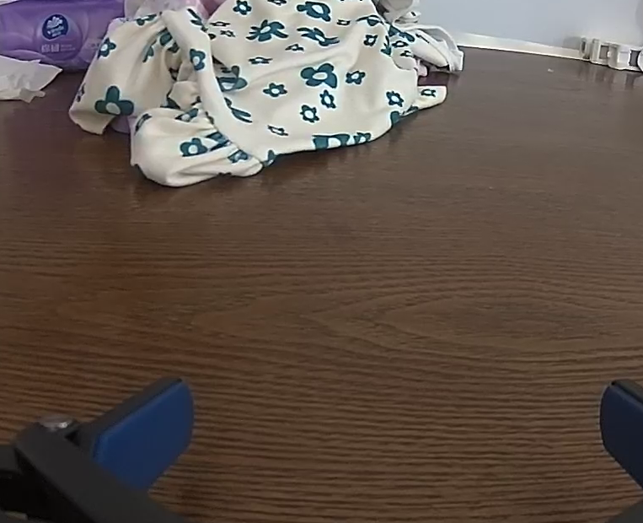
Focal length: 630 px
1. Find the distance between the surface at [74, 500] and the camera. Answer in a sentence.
From the lens, the surface at [74, 500] is about 7.6 centimetres away.
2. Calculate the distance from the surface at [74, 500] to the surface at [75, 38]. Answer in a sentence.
Going straight from the surface at [74, 500] to the surface at [75, 38] covers 52.7 centimetres.
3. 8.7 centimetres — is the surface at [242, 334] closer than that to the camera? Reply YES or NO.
NO
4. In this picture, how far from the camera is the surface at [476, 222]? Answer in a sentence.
The depth of the surface at [476, 222] is 29.7 centimetres.
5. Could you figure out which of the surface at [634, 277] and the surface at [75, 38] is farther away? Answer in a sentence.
Of the surface at [634, 277] and the surface at [75, 38], the one with the larger depth is the surface at [75, 38].
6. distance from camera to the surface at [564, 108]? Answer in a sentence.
The z-distance from the camera to the surface at [564, 108] is 49.6 centimetres.
